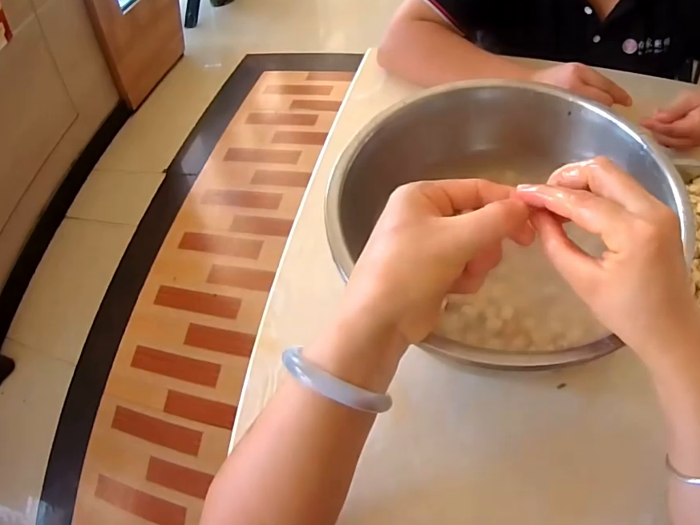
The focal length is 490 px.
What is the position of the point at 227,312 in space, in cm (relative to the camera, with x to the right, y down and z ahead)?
(-34.9, 13.7, 134.7)

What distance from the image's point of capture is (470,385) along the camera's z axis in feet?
1.317

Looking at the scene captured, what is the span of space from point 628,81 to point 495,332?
0.432 meters

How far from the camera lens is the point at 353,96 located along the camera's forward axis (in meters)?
0.656

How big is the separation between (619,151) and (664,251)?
20.2cm

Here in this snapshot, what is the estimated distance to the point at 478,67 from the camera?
1.840ft

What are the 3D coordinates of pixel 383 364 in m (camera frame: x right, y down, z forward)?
(0.017, 0.058, 0.278)

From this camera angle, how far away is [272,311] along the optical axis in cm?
47.7

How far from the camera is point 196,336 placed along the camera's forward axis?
129.6 centimetres

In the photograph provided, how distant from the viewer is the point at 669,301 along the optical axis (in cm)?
21.9

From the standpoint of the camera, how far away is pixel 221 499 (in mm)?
291

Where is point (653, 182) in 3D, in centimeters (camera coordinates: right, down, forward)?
(26.1, -7.0, 36.6)

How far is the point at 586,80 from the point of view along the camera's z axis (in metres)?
0.484

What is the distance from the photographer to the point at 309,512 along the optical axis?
0.285 metres
